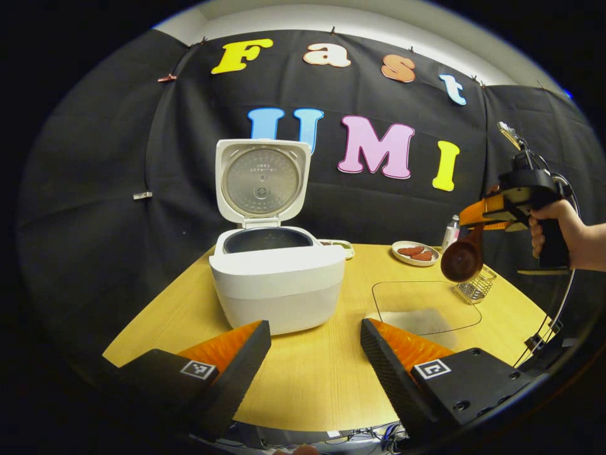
<question>Would you say the wooden table at (x=317, y=380) sits under 20 centimeters away from the camera?
Options: No | Yes</question>
<answer>No</answer>
<question>If you measured from the camera, would the white rice cooker at (x=275, y=278) or the surface at (x=421, y=287) be closer?
Options: the white rice cooker at (x=275, y=278) | the surface at (x=421, y=287)</question>
<answer>the white rice cooker at (x=275, y=278)</answer>
<question>is the surface at (x=379, y=251) nearer to camera compared to the surface at (x=327, y=294)
Options: Yes | No</question>
<answer>No</answer>
<question>Between the white rice cooker at (x=275, y=278) and the surface at (x=418, y=139), how far is it?
Options: 94 centimeters | 201 centimeters | 44 centimeters</question>
<answer>94 centimeters</answer>
<question>Let me know the depth of the surface at (x=471, y=188).
Options: 82 centimeters | 154 centimeters</question>
<answer>82 centimeters</answer>
<question>Quick one: depth of the surface at (x=244, y=372)?
Options: 8 centimeters | 20 centimeters | 13 centimeters | 5 centimeters</question>
<answer>8 centimeters</answer>
<question>depth from camera for the surface at (x=296, y=218)
Options: 88 centimeters | 144 centimeters</question>
<answer>88 centimeters</answer>
